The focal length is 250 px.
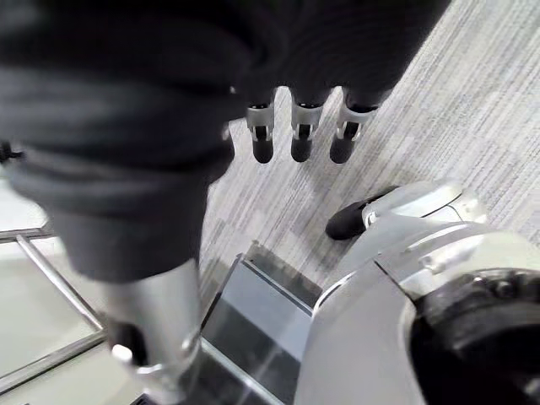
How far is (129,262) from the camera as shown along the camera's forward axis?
2.53 inches

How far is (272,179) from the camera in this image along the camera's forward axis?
0.645 m

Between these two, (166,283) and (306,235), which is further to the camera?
(306,235)

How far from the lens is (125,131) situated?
47 mm

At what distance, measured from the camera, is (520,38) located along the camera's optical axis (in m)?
0.477

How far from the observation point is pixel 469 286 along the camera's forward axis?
129 millimetres

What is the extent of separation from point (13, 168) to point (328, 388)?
5.23 inches

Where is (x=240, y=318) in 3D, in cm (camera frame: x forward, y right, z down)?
(53.2, -4.6, 22.1)

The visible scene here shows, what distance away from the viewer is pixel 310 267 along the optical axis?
2.066 feet

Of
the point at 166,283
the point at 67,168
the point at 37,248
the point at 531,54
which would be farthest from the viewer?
the point at 37,248

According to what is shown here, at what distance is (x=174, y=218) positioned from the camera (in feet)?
0.203

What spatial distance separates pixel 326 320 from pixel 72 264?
13.6 cm

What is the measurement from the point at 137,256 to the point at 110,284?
12 millimetres

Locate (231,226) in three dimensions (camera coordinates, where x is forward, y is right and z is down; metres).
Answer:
(0.688, -0.085, 0.039)

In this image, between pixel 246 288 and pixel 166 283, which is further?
pixel 246 288

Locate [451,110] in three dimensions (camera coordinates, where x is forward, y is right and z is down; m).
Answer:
(0.518, 0.384, -0.208)

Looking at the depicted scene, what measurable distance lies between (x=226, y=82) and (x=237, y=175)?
62.9 cm

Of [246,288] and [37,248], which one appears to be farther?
[37,248]

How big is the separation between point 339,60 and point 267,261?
0.617 meters

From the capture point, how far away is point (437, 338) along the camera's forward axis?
12.3cm

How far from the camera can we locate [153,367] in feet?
0.254

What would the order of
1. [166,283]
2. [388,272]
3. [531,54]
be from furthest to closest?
1. [531,54]
2. [388,272]
3. [166,283]

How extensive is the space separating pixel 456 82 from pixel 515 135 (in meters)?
0.152
